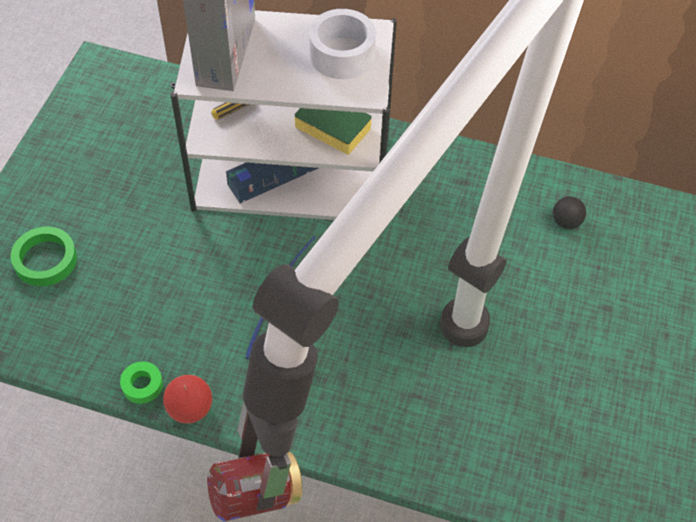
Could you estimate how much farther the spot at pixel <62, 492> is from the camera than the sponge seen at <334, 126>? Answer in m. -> 0.77
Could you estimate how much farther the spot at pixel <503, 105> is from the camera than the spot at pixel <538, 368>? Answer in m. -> 0.63
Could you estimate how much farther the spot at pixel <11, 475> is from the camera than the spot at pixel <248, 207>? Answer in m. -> 0.67
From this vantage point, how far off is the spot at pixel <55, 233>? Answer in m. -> 1.81
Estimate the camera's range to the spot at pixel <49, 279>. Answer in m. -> 1.77
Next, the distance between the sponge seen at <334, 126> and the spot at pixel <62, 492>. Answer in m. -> 1.26
